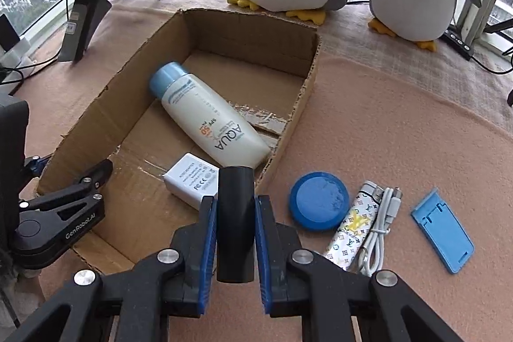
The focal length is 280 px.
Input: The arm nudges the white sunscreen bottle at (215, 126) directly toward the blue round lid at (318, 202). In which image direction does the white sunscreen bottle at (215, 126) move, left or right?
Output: Right.
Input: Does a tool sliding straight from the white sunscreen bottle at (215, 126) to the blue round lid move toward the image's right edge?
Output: Yes.
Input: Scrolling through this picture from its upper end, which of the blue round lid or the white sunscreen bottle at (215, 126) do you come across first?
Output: The white sunscreen bottle.
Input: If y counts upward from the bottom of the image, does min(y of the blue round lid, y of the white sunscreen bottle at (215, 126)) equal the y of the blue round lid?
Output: Yes.
